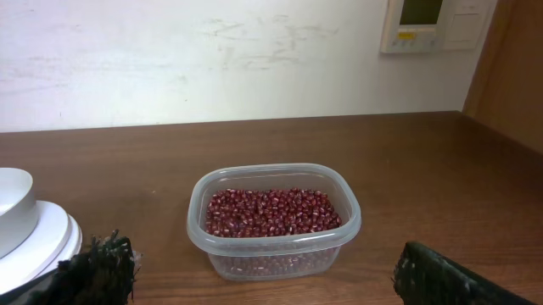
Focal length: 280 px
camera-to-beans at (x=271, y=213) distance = 11.5 inches
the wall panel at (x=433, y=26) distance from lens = 22.2 inches
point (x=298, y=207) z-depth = 11.9 inches
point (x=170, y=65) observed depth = 21.9 inches
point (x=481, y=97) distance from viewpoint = 25.2 inches
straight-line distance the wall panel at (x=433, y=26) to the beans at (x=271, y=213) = 21.3 inches
